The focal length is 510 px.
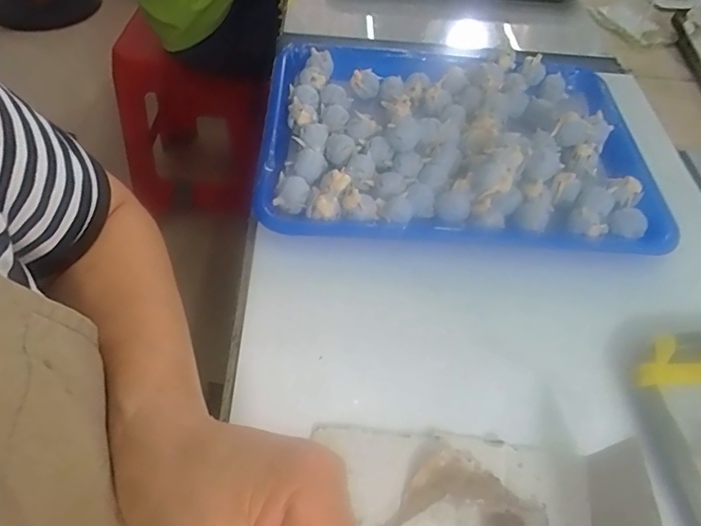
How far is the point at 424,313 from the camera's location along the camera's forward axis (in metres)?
0.367

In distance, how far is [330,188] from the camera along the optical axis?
15.40 inches

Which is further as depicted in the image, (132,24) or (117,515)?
(132,24)

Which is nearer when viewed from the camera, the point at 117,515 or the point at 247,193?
the point at 117,515

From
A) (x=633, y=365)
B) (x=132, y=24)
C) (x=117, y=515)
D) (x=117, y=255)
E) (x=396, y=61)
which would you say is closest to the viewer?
(x=117, y=515)

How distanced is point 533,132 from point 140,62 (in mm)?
1143

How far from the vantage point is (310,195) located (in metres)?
0.386

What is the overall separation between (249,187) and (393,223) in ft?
3.391

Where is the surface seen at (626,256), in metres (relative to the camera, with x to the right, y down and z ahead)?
(0.210, -0.005, 0.392)

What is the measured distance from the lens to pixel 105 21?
126.3cm

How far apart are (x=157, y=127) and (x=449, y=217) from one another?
1157 millimetres

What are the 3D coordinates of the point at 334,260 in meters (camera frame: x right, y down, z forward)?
(-0.012, -0.002, 0.378)

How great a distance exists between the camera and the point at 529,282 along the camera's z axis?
38.0cm

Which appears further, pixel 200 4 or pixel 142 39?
pixel 142 39

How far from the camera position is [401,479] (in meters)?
0.292

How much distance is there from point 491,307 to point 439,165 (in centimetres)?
12.8

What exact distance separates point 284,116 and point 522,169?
20.9 centimetres

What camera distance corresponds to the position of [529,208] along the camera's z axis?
40.3cm

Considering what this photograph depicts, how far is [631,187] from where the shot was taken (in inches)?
16.73

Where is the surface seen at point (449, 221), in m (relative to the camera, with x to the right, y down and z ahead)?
(0.076, -0.032, 0.395)

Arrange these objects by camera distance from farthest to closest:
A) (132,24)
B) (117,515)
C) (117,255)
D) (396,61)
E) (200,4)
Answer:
1. (132,24)
2. (200,4)
3. (396,61)
4. (117,255)
5. (117,515)

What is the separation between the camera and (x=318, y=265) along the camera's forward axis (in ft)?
1.234

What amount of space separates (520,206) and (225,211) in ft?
3.587
